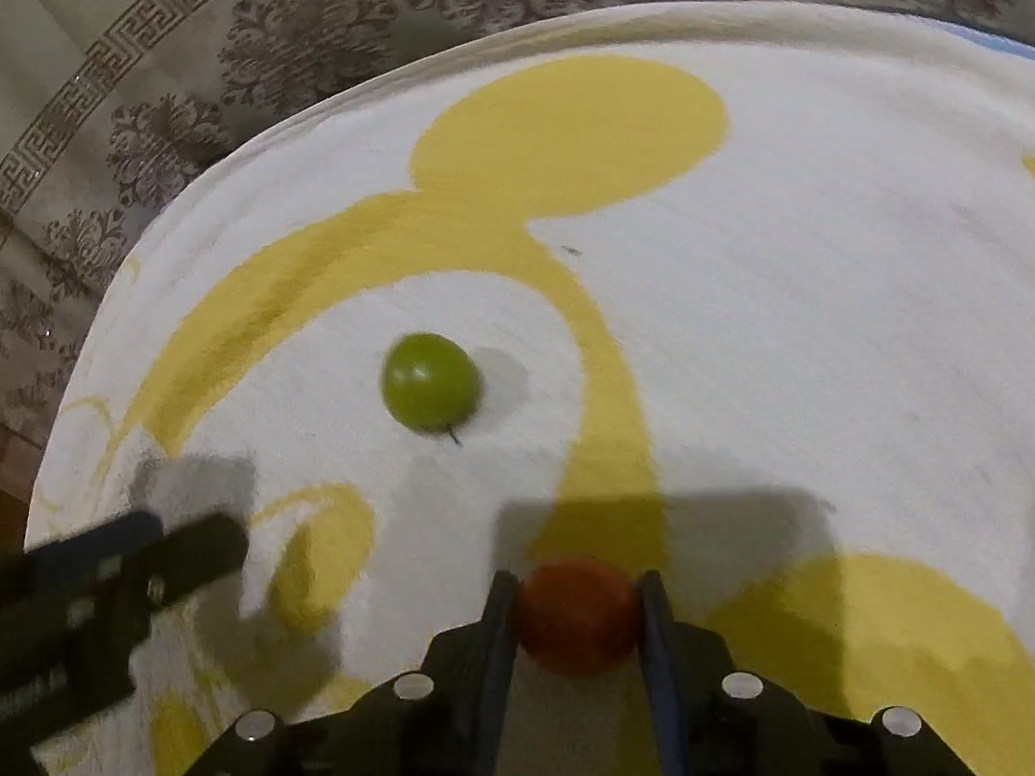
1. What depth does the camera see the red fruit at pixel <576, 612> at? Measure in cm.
10.4
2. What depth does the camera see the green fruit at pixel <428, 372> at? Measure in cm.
13.7
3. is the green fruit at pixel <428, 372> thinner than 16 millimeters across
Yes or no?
No.
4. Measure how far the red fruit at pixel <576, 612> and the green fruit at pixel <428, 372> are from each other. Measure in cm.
7.4
